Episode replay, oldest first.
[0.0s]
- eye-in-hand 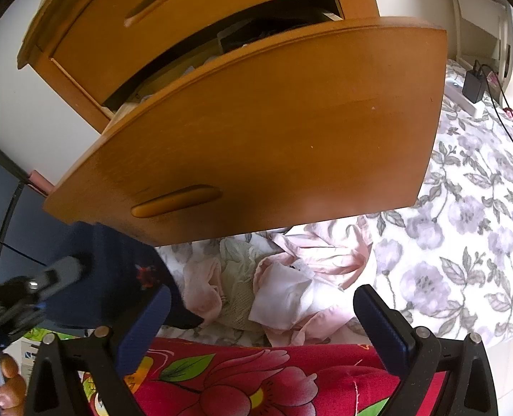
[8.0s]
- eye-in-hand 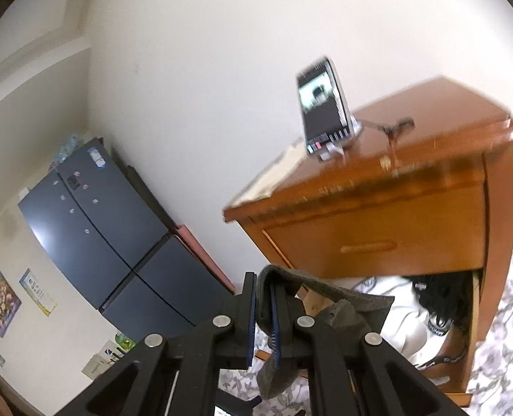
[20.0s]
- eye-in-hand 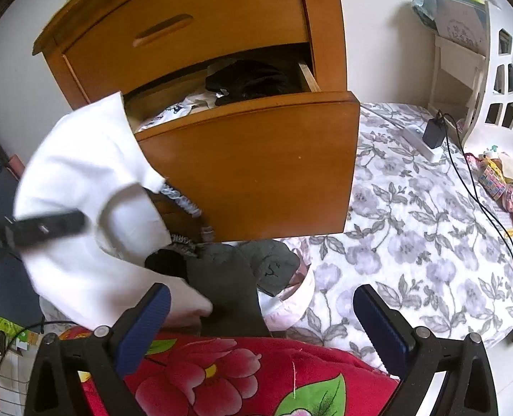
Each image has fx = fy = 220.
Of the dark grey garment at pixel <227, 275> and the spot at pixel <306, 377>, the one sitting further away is the dark grey garment at pixel <227, 275>.
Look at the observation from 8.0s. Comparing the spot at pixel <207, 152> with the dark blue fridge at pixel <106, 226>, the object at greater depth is the dark blue fridge at pixel <106, 226>.
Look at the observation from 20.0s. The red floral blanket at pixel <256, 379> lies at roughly 10.3 centimetres from the camera.
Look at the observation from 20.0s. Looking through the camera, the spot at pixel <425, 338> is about 5.3 centimetres away.
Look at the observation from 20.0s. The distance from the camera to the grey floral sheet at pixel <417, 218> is 32.6 centimetres.
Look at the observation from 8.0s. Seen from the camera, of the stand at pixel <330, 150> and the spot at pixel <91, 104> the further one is the spot at pixel <91, 104>.
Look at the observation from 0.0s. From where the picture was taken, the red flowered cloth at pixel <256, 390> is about 8.2 centimetres away.
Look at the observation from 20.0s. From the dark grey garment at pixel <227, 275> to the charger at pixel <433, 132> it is 51.6 centimetres.
